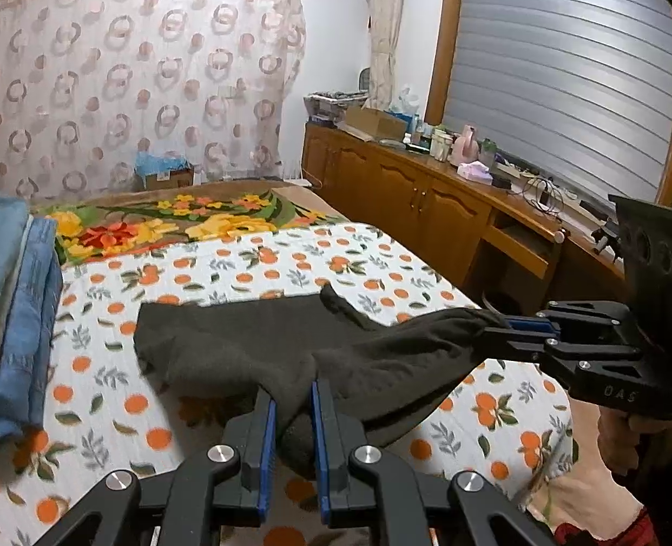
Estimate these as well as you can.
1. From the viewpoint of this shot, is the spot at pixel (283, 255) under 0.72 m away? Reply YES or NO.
YES
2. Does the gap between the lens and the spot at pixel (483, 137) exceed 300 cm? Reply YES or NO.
NO
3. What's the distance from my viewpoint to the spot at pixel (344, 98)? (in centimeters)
191.2 cm
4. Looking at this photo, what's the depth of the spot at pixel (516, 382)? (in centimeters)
32.9 cm
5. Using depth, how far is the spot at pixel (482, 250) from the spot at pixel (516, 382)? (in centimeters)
113.7 cm
